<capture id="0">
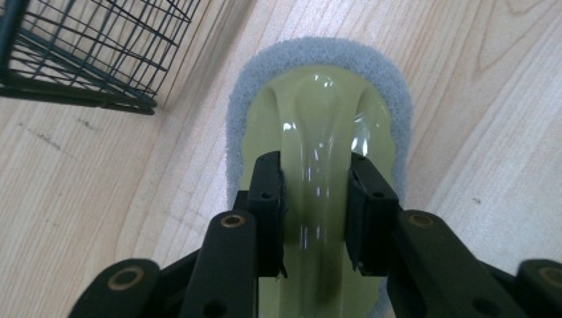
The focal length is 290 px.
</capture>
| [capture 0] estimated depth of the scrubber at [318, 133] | 9 centimetres |
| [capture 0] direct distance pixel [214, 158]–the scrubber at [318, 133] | 8 centimetres |
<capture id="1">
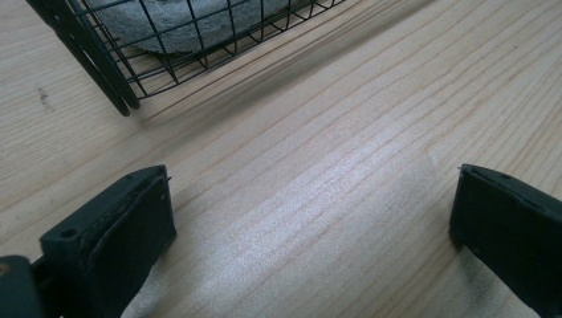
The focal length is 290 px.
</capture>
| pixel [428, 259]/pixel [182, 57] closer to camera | Pixel [428, 259] |
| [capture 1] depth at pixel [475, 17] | 14 centimetres |
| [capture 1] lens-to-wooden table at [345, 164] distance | 11 centimetres |
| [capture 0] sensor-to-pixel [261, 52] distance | 15 centimetres |
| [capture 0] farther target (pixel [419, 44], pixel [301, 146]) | Pixel [419, 44] |
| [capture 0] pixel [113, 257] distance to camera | 17 centimetres |
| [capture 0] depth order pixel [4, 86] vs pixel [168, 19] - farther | Pixel [168, 19] |
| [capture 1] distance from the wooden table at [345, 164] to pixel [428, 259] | 4 centimetres |
